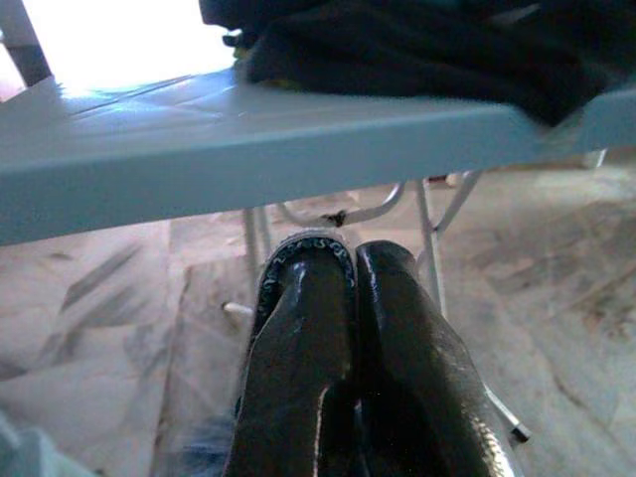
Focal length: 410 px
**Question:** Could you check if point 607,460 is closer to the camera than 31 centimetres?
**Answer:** No.

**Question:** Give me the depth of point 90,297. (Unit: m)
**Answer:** The camera is 1.193 metres from point 90,297.

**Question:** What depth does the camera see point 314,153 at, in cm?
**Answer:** I'd say 23.2 centimetres.

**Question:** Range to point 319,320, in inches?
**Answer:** The camera is 2.5 inches from point 319,320.

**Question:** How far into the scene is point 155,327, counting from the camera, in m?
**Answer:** Maybe 1.081 metres.

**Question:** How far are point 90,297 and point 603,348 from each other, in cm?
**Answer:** It comes to 139.0 centimetres.

